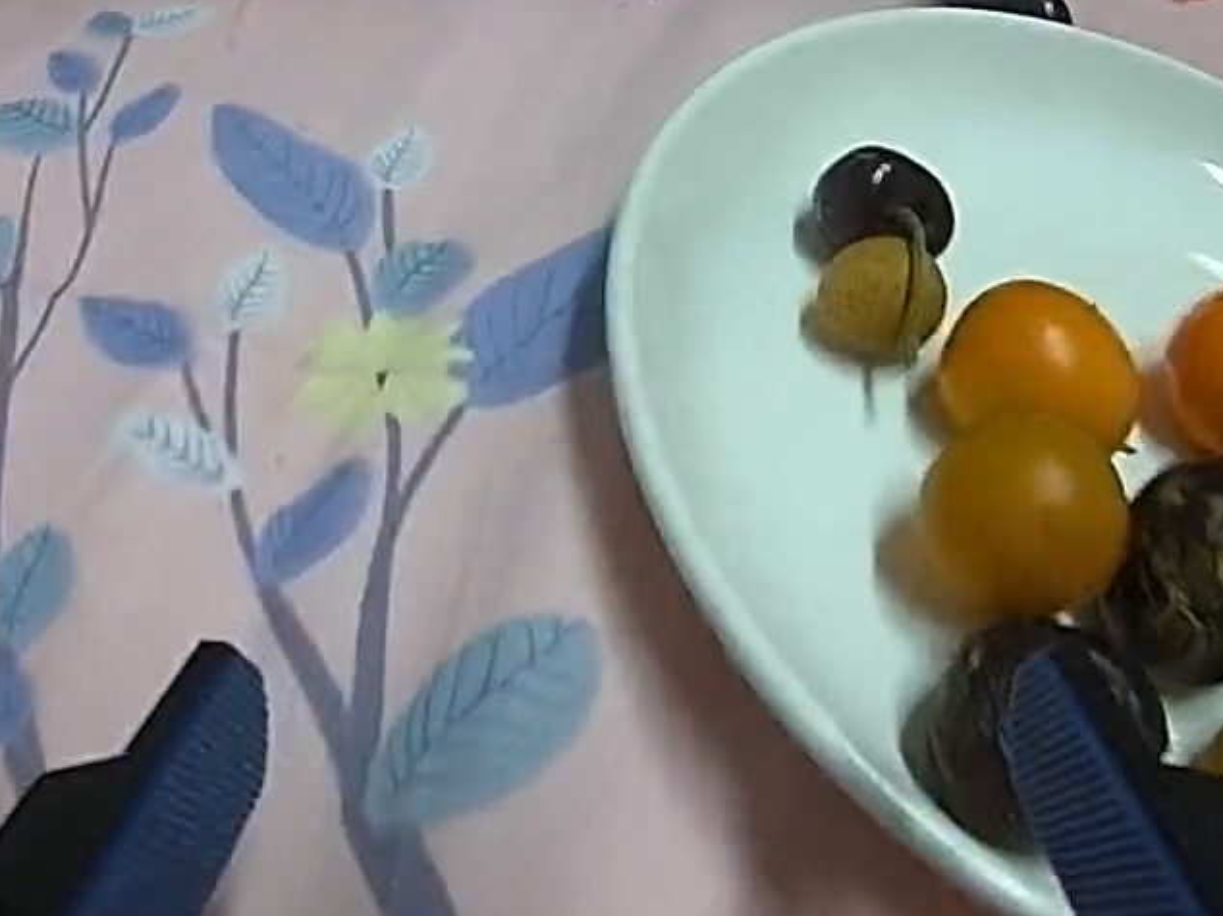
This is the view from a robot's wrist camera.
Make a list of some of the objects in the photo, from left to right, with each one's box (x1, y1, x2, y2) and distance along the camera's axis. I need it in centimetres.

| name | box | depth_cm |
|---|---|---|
| dark wrinkled fruit | [812, 147, 955, 256] | 24.5 |
| dark wrinkled fruit | [905, 621, 1169, 849] | 16.3 |
| orange tomato | [920, 413, 1127, 619] | 18.4 |
| orange tomato | [934, 280, 1138, 449] | 21.2 |

